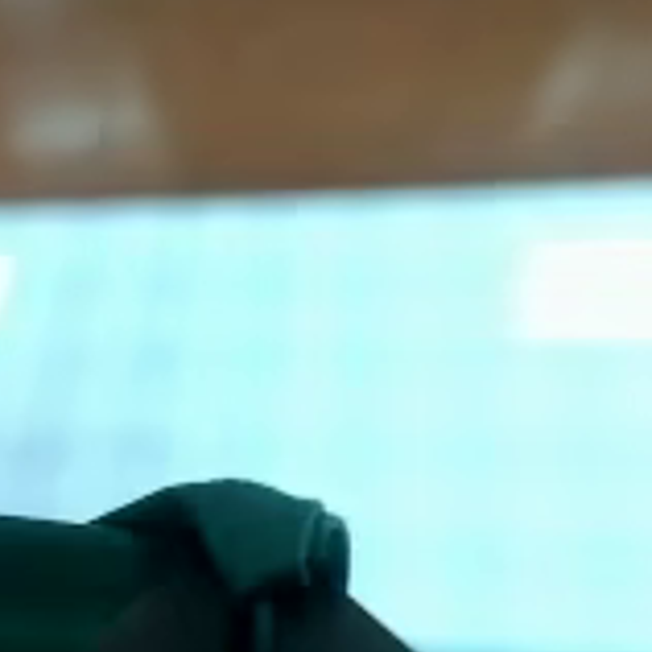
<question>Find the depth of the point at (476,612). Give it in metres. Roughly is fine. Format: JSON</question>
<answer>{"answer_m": 0.60}</answer>
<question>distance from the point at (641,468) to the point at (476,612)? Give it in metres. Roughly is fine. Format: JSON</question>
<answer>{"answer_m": 0.15}</answer>
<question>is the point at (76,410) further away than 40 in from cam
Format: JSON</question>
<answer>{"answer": false}</answer>
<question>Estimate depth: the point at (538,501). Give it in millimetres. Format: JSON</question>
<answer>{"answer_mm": 634}</answer>
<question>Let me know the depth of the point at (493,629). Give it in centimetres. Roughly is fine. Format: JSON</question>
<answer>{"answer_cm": 59}</answer>
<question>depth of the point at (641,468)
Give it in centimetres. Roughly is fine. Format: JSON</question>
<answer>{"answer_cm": 64}</answer>
